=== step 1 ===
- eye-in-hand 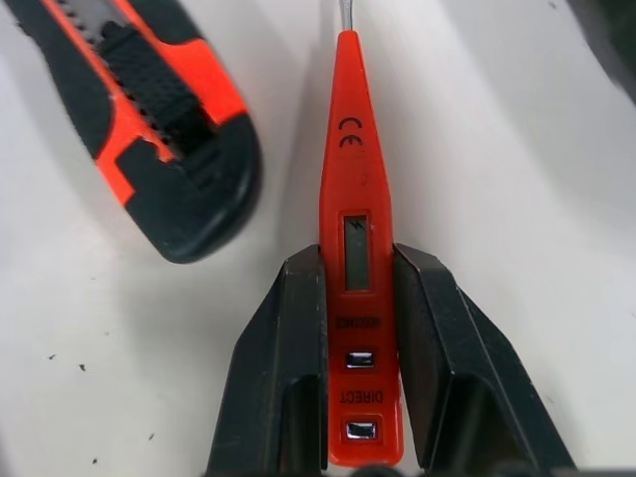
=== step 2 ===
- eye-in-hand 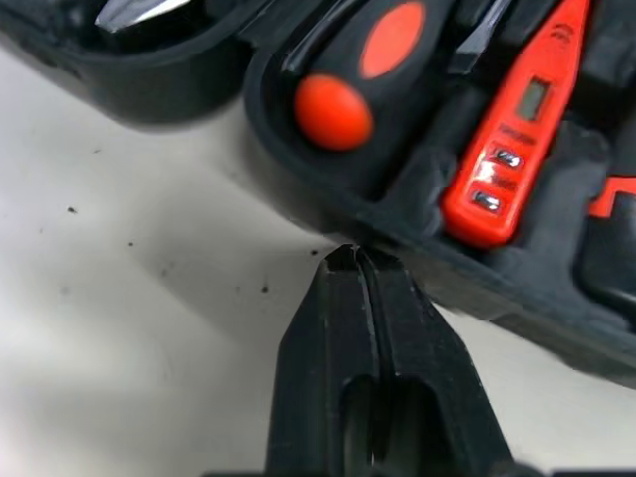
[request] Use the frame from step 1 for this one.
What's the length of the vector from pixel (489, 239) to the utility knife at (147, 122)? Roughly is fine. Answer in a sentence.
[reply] The distance of pixel (489, 239) from the utility knife at (147, 122) is about 9 cm.
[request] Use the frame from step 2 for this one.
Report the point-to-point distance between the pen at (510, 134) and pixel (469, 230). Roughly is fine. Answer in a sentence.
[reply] The real-world distance between the pen at (510, 134) and pixel (469, 230) is approximately 3 cm.
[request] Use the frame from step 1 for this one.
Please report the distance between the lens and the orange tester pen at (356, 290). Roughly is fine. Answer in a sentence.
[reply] The camera depth at the orange tester pen at (356, 290) is 9 cm.
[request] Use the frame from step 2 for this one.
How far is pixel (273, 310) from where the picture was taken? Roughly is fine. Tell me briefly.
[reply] The distance from the camera to pixel (273, 310) is 10 cm.
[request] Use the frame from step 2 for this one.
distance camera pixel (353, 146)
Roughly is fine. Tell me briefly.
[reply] The z-distance from the camera to pixel (353, 146) is 10 cm.
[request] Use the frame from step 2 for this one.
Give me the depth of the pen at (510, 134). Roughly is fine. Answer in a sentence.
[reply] Looking through the camera, the pen at (510, 134) is about 10 cm away.
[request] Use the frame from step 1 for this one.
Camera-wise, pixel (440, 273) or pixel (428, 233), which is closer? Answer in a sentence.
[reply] In the depth comparison of pixel (440, 273) and pixel (428, 233), the closer one is pixel (440, 273).
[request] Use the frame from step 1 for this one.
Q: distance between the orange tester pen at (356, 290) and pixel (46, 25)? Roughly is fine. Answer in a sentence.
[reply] The distance from the orange tester pen at (356, 290) to pixel (46, 25) is 10 cm.
